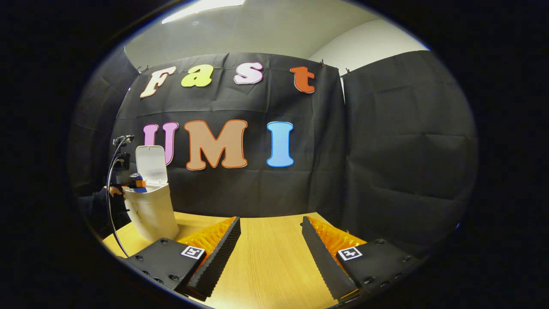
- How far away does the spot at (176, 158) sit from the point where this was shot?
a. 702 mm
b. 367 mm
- a.
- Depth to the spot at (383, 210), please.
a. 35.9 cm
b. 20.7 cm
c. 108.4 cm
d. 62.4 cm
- d.
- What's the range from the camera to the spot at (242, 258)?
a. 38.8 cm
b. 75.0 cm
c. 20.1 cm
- a.
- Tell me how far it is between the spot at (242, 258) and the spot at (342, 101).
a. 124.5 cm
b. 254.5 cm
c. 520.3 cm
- a.
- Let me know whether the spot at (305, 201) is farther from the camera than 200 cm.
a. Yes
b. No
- b.
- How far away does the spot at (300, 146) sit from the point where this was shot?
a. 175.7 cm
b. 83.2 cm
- b.
